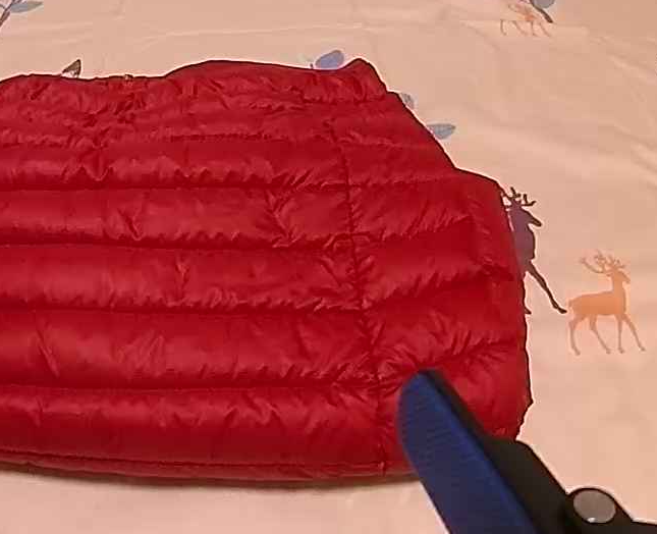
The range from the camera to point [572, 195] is 43.2 cm.
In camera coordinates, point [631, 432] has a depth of 31.0 cm.
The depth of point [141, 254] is 27.1 cm.
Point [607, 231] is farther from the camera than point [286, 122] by 6.8 cm.
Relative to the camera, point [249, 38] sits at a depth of 56.1 cm.
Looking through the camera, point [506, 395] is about 26.7 cm away.
